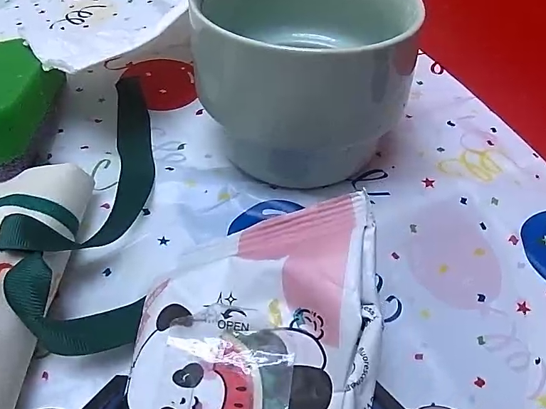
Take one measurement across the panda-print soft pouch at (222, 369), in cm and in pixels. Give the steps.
Real size ≈ 5.9 cm
Endpoints: (131, 372), (375, 365)
Size in the image = √((375 - 131)² + (372 - 365)²) = 244 px
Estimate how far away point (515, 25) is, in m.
0.204
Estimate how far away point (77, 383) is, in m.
0.165
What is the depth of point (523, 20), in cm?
19.8
